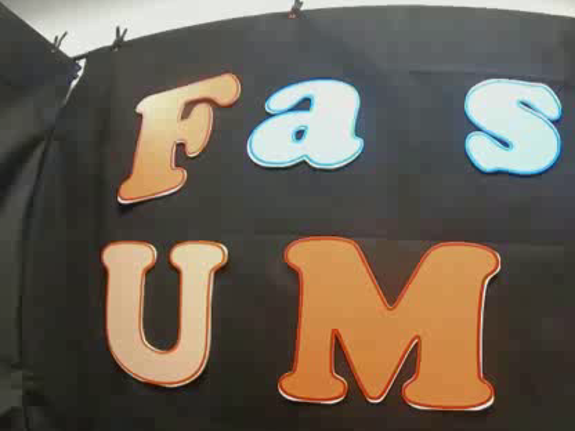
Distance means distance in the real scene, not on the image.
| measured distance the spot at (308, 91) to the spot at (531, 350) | 68.7 cm |
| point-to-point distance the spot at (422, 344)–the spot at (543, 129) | 49.6 cm |
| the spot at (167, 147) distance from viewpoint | 94.6 cm |
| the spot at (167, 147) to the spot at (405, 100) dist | 49.5 cm |
